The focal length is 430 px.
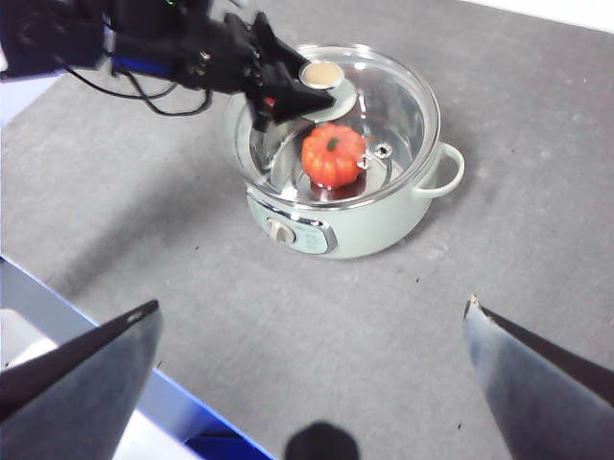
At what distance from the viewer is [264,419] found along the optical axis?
1.562 ft

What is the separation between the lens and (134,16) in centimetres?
34.0

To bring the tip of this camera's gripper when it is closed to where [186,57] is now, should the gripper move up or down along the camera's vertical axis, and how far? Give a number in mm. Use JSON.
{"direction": "up", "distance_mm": 173}

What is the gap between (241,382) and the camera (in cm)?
49.8

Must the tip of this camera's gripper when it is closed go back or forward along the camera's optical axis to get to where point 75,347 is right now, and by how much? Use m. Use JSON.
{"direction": "back", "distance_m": 0.038}

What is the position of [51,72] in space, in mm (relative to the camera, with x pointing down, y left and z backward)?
(-123, 206, -339)

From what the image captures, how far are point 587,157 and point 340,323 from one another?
40.2 cm

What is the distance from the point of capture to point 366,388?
0.477 metres

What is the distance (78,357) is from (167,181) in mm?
602

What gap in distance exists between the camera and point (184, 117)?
0.720 metres

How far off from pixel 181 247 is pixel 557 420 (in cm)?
55.9

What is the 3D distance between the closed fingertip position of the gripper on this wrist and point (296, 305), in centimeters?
40.8

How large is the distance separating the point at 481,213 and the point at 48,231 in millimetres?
613

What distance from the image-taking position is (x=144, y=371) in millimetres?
116

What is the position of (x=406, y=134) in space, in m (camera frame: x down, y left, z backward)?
(-0.119, -0.115, -0.543)

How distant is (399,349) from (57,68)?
0.426m

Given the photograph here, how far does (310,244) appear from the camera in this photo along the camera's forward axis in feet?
1.619

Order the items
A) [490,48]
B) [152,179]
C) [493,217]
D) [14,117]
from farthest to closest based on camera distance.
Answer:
1. [14,117]
2. [490,48]
3. [152,179]
4. [493,217]

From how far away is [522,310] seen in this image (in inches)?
19.56

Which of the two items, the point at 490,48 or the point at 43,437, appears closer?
the point at 43,437

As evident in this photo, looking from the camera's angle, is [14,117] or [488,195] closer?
[488,195]

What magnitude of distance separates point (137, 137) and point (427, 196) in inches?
19.49

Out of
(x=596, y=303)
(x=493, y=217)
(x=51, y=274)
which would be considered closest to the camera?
(x=596, y=303)

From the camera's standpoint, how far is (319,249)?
1.627 feet

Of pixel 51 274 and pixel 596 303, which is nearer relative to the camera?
pixel 596 303

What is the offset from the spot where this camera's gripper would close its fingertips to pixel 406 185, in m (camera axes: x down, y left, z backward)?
(-0.071, -0.094, -0.311)

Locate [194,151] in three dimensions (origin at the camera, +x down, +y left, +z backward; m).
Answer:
(-0.121, 0.189, -0.680)
